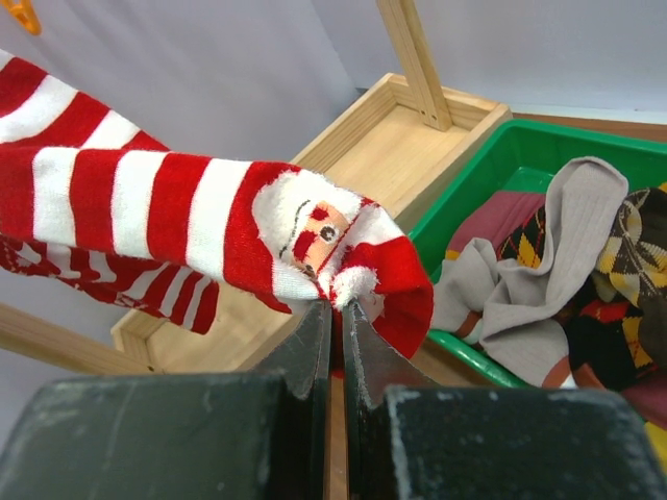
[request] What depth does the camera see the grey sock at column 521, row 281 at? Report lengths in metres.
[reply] The camera sees the grey sock at column 521, row 281 at a depth of 0.303 m.
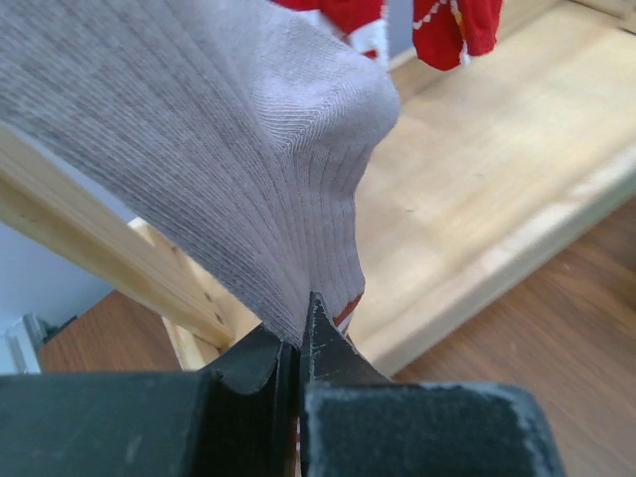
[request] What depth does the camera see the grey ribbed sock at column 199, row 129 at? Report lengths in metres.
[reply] The camera sees the grey ribbed sock at column 199, row 129 at a depth of 0.076 m.
